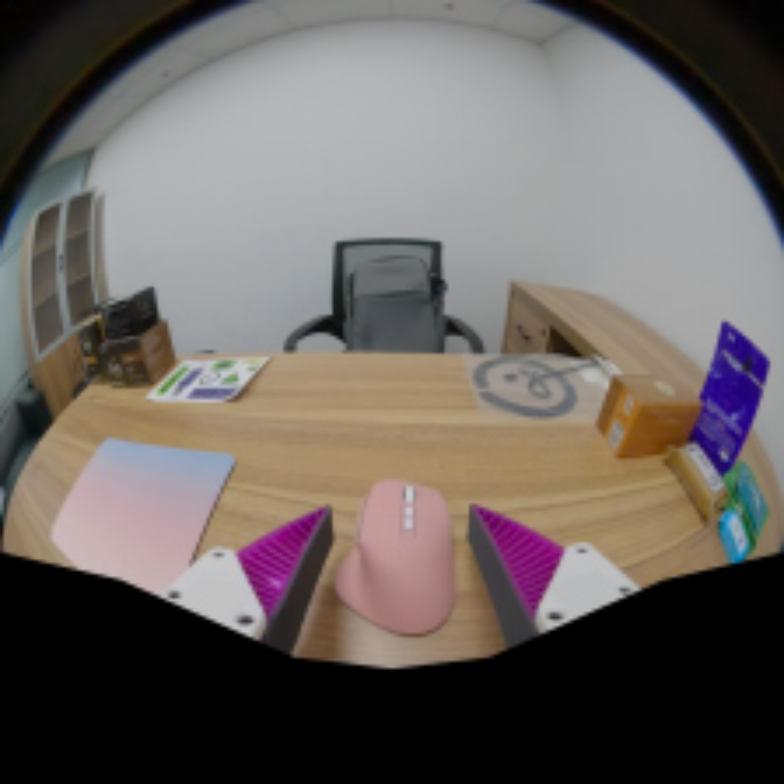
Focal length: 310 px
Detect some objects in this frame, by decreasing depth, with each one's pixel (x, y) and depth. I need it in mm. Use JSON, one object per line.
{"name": "black office chair", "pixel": [348, 257], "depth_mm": 1113}
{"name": "gray backpack", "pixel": [393, 302], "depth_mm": 1010}
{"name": "wooden cabinet", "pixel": [530, 330], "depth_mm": 948}
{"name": "white printed paper", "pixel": [194, 379], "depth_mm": 438}
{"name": "pink computer mouse", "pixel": [400, 568], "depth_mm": 161}

